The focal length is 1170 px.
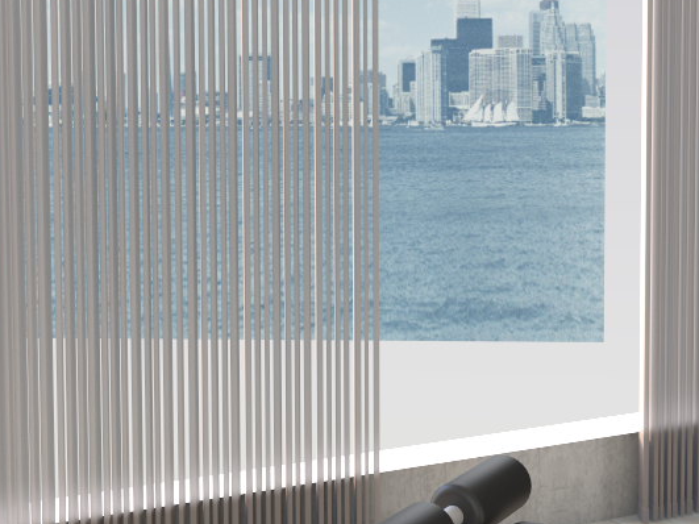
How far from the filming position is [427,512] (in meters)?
1.51

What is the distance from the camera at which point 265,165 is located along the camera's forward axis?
2.96 m

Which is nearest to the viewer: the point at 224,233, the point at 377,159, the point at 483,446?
the point at 224,233

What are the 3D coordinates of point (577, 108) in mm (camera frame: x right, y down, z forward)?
(6185, -4187, 31983)

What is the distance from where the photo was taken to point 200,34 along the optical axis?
283 centimetres

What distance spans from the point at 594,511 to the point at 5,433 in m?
1.88

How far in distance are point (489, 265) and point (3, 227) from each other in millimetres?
30260

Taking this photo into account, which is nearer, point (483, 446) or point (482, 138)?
point (483, 446)

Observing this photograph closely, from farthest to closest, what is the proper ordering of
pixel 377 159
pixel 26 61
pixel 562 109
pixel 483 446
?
pixel 562 109 > pixel 483 446 > pixel 377 159 > pixel 26 61

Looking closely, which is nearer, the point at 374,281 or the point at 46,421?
the point at 46,421

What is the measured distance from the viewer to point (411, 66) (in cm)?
3194

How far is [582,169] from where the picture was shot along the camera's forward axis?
1267 inches

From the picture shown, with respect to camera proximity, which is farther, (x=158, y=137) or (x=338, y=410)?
(x=158, y=137)

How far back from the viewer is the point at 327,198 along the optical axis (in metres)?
3.06

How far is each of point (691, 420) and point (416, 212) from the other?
28734 millimetres

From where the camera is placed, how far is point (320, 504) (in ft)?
10.3

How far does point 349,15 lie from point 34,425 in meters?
29.9

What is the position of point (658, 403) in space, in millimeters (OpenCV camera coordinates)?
(944, 429, 3679)

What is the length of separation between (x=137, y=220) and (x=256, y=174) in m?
0.33

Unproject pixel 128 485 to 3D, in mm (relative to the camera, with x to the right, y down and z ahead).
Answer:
(-546, 549, 2894)

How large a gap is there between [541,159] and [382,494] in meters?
29.5

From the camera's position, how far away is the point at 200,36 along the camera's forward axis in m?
2.83

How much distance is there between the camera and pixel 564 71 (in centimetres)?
3187
